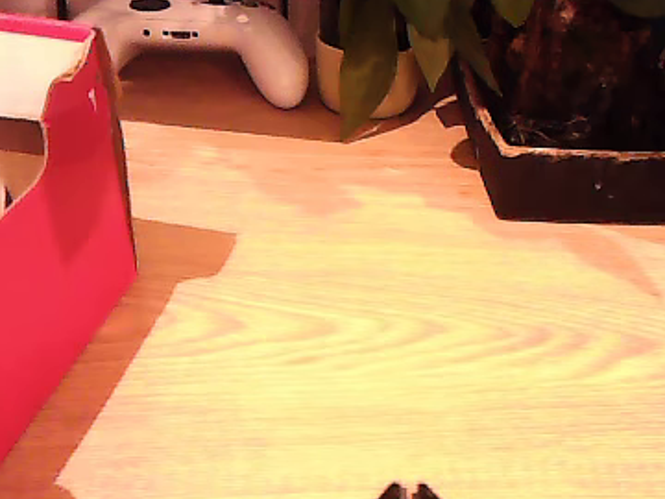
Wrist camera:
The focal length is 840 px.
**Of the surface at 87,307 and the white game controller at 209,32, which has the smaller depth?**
The surface at 87,307

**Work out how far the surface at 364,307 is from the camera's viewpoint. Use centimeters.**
Roughly 37.5cm

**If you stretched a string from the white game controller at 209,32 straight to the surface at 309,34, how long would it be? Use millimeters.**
Roughly 66mm

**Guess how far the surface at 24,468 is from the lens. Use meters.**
Roughly 0.292m

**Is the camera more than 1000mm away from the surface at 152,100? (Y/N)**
N

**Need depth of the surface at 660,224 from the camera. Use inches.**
Roughly 17.5in

